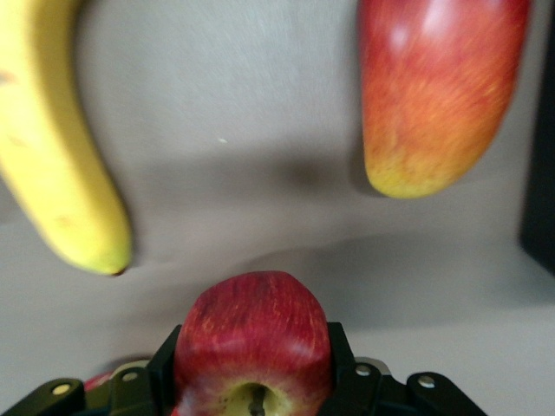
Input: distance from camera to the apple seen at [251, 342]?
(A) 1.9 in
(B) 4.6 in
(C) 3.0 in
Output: (B) 4.6 in
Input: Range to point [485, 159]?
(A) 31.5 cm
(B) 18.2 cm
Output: (B) 18.2 cm
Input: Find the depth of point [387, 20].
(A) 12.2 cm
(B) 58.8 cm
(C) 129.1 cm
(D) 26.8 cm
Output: (A) 12.2 cm
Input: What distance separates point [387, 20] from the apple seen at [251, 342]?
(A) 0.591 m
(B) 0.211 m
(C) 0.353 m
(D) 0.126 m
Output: (D) 0.126 m
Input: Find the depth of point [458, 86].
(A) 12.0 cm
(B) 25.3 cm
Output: (A) 12.0 cm
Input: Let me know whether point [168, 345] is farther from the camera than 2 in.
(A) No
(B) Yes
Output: (B) Yes
